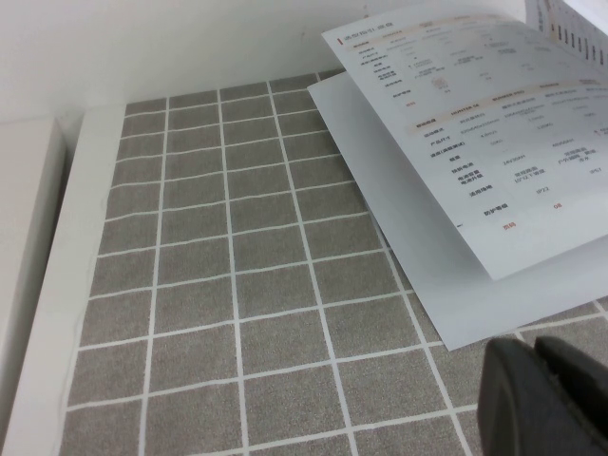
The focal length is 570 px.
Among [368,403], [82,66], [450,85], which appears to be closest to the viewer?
[368,403]

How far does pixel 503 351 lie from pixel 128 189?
0.422 metres

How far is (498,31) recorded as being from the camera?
472 millimetres

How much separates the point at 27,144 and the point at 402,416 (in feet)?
1.497

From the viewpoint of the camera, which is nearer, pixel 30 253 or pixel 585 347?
pixel 585 347

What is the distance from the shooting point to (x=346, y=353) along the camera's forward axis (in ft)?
1.052

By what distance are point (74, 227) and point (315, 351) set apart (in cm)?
23.4

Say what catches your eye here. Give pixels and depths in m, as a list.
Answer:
- white ledge (38, 285): 0.426 m

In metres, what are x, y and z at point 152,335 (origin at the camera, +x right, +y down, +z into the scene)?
(-0.090, 0.061, 0.350)

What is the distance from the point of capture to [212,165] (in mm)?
494

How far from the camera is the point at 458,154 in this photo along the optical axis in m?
0.370

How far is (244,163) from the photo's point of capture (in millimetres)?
491

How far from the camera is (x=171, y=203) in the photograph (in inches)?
18.00

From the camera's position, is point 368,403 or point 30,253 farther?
point 30,253

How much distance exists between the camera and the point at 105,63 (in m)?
0.576

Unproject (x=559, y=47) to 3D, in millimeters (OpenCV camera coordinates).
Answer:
(197, -143, 441)

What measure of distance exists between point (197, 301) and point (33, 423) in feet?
0.368

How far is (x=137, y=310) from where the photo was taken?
14.51 inches
